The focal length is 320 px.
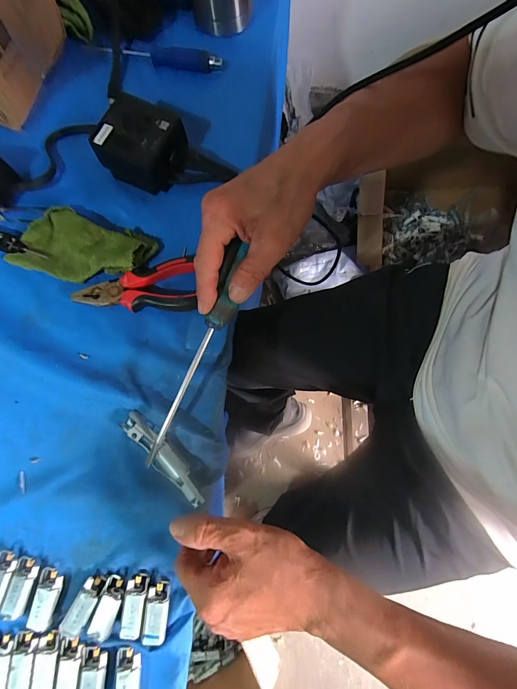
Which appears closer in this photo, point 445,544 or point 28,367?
point 28,367

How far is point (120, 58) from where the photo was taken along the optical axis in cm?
40.7

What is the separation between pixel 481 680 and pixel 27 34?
2.326 feet

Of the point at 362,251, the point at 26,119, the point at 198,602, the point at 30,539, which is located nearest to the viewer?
the point at 198,602

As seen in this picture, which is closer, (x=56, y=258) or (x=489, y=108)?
(x=489, y=108)

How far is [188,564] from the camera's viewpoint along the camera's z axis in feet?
0.794

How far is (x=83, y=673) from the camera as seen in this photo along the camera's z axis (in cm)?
27.1

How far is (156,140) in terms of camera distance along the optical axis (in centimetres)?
33.4

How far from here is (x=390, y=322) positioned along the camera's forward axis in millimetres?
462

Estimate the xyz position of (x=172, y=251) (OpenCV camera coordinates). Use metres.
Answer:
(-0.098, -0.106, 0.363)

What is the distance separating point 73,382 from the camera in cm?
32.6

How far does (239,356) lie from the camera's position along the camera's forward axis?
460 millimetres

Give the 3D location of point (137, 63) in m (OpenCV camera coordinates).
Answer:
(-0.156, -0.361, 0.409)

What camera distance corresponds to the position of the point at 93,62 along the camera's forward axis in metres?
0.413

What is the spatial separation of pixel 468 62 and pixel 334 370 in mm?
345

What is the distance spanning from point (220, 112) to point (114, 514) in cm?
51.3

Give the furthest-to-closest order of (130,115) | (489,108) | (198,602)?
(130,115), (489,108), (198,602)

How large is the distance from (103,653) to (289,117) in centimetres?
100.6

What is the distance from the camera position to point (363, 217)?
81.3 cm

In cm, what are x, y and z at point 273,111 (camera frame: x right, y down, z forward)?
(2.3, -36.1, 49.4)

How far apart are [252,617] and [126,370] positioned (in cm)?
24.2

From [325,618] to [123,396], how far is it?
24.7 centimetres

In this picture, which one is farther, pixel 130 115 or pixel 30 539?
pixel 130 115
